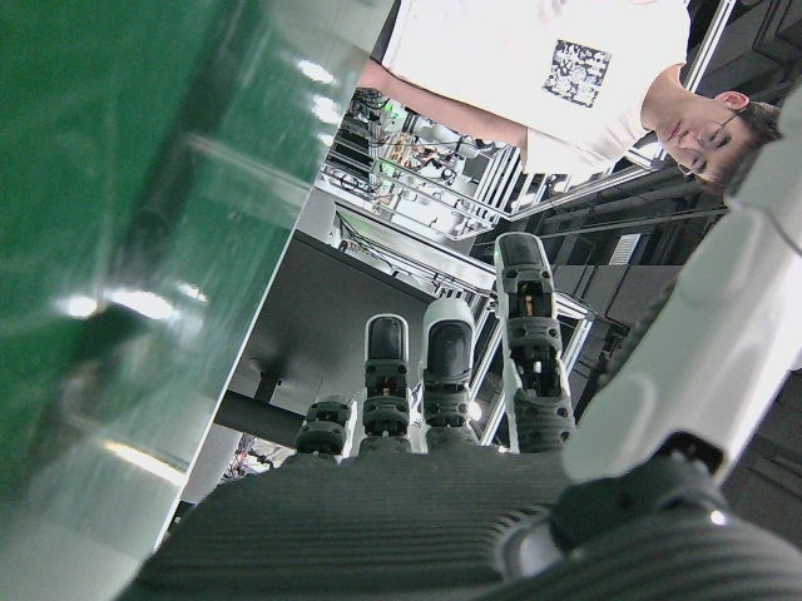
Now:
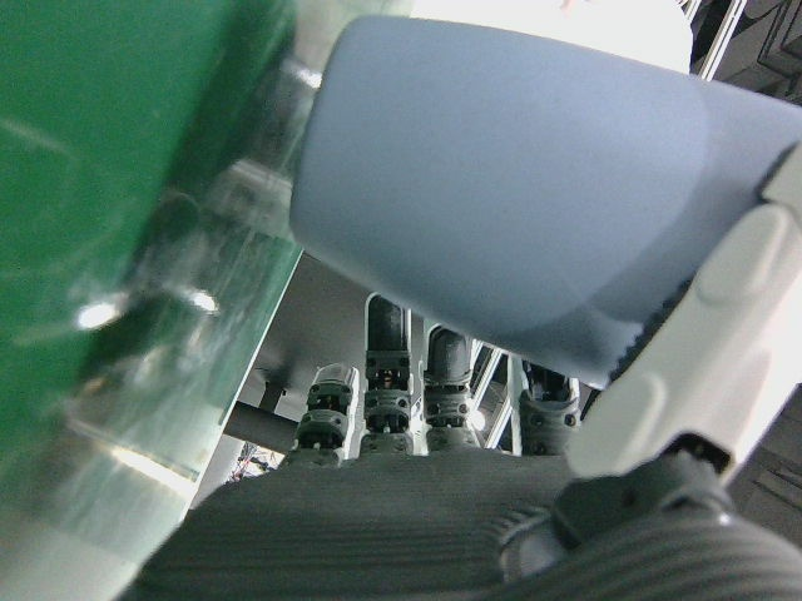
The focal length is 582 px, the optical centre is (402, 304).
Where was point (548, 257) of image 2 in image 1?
moved
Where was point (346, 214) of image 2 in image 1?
moved
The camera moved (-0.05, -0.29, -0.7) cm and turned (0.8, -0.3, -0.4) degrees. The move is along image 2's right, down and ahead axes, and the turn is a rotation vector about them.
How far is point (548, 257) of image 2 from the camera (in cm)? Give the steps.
Same point in image 1: it moved, so can't triangulate
Estimated depth ≈ 10.4 cm
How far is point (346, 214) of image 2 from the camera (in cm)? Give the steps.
Same point in image 1: it moved, so can't triangulate
Estimated depth ≈ 11.4 cm
